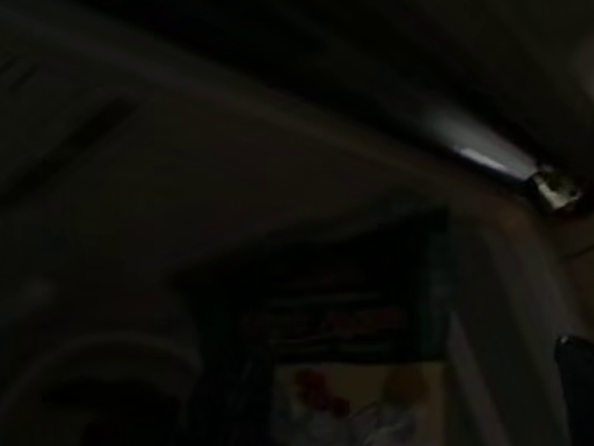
Camera distance of the point at (186, 310)?
A) 54.0 in
B) 27.5 in
C) 14.1 in
D) 105.8 in
Answer: C)
Is it more than 30 in from the camera to the point at (296, 226)?
A) No
B) Yes
Answer: A)
Which is closest to the camera between the point at (62, 65) and the point at (386, 411)?
A) the point at (386, 411)
B) the point at (62, 65)
Answer: B)
Let me check the distance from the point at (161, 280) to the point at (425, 331).
A) 34.2 in
B) 17.7 in
C) 4.8 in
D) 9.2 in
Answer: C)
